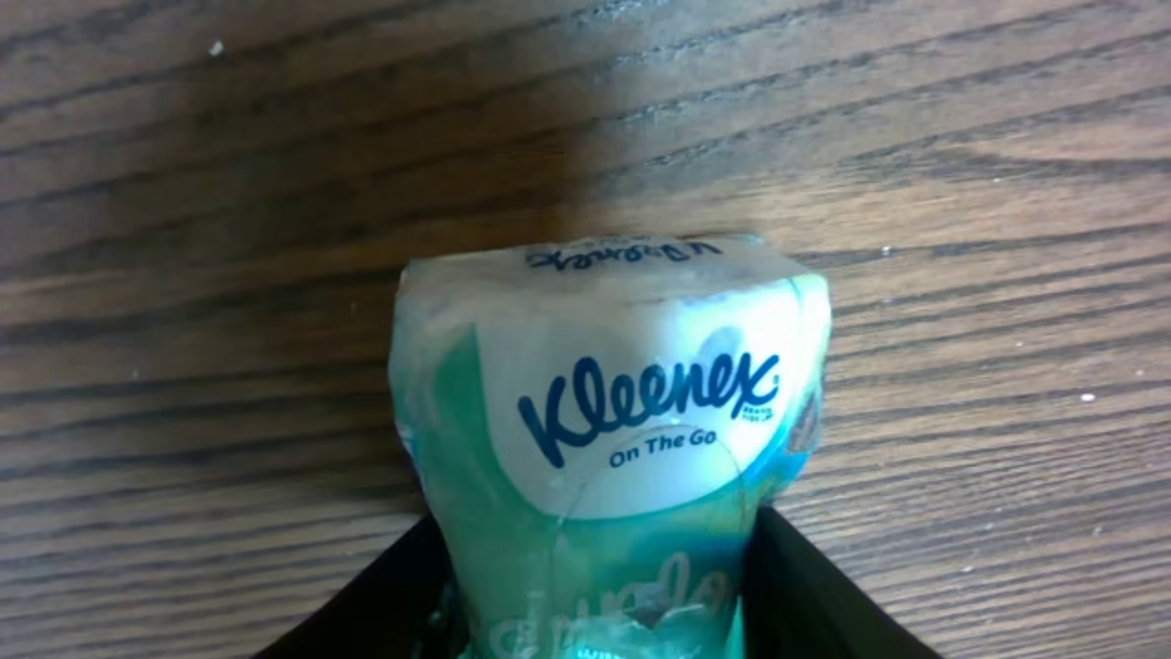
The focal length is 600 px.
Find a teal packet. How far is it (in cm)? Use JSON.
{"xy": [608, 359], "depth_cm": 6.2}
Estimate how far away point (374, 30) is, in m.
0.074
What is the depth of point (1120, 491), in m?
0.120
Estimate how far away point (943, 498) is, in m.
0.114
